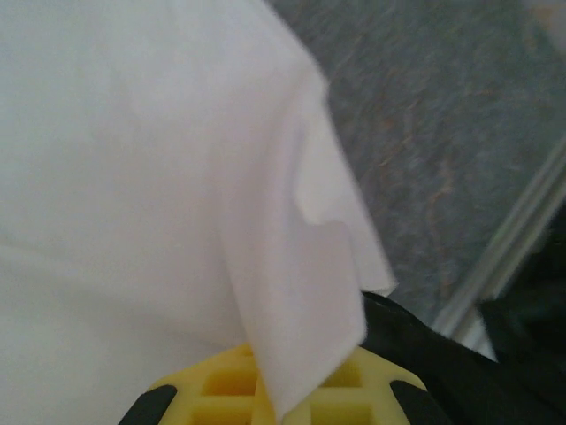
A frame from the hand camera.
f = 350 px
> Does the camera see the point at (63,163) from a shorter distance than the point at (376,168)? Write 1 for yes and 0 for no.
1
> how about the point at (362,358), is it farther than 0.04 meters from the camera
Write 1 for yes and 0 for no.
1
> For the point at (204,263) and the point at (413,135), whose distance to the camera is larger? Use a full sentence.
Of the point at (204,263) and the point at (413,135), the camera is farther from the point at (413,135).
> How far is the point at (23,166) from me, looking through this camera? Use a full sentence.
The point at (23,166) appears at a camera distance of 0.226 meters.
> From this vantage point, how far off is the point at (290,50)? Use a full sentence.
The z-distance from the camera to the point at (290,50) is 0.322 meters.
> Distance, the point at (290,50) to the point at (63,163)? Use a full sentence.
From the point at (290,50) to the point at (63,163) it is 0.215 meters.
